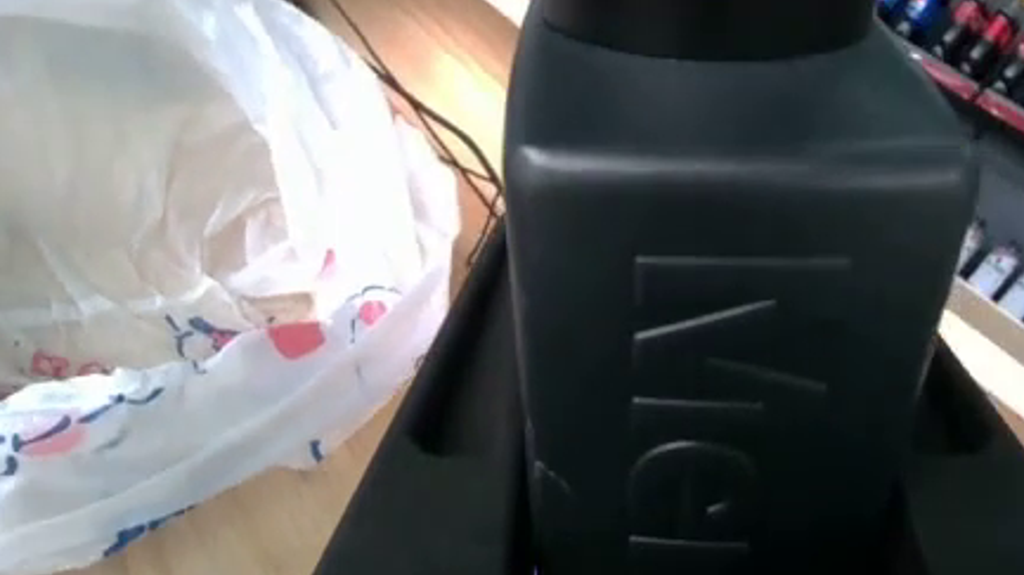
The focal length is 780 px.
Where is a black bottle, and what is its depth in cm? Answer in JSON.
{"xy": [739, 145], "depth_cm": 5.7}
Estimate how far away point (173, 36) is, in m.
0.36
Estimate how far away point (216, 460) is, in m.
0.24
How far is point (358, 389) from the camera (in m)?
0.28
